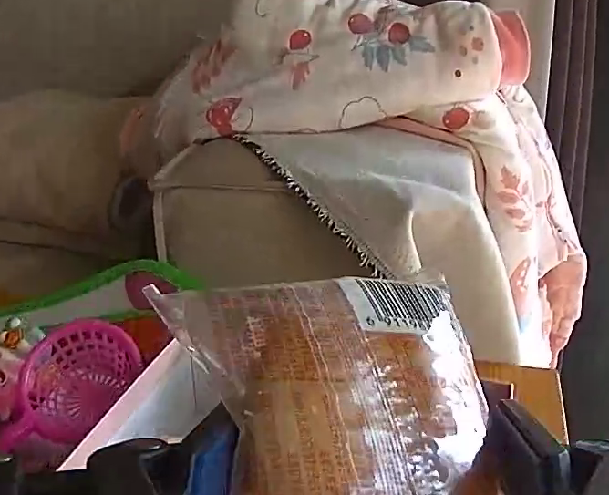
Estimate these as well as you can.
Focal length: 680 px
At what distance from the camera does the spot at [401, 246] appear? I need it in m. 0.433
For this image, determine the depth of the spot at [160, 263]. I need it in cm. 52.9
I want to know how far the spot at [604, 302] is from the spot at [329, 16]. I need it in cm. 73.0
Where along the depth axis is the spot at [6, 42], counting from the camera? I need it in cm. 113.8
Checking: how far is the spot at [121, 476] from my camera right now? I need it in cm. 8.8
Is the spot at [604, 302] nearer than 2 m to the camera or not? Yes.
